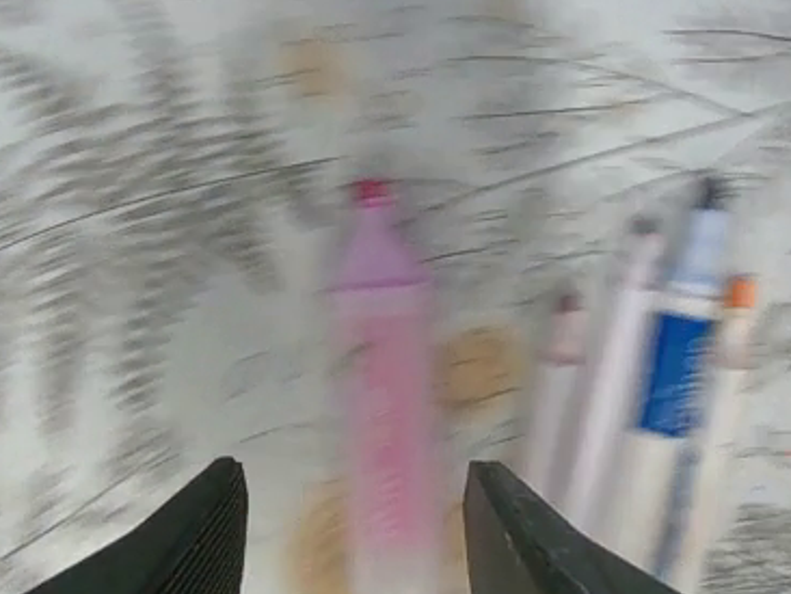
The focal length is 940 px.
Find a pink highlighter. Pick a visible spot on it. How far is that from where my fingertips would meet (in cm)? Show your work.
Where the fingertips would meet: at (355, 484), depth ≈ 14.9 cm
Pink highlighter: at (381, 284), depth ≈ 21.0 cm
Forward = object depth - fingertip depth = 21.0 - 14.9 = 6.1 cm
Right of the fingertips ≈ 0.5 cm
Down from the fingertips ≈ -3.7 cm
Total distance = √(forward² + right² + down²) = √(6.1² + 0.5² + (-3.7)²) = 7.2 cm
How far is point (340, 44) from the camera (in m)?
0.216
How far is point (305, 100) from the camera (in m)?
0.218
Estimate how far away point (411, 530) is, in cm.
21.8
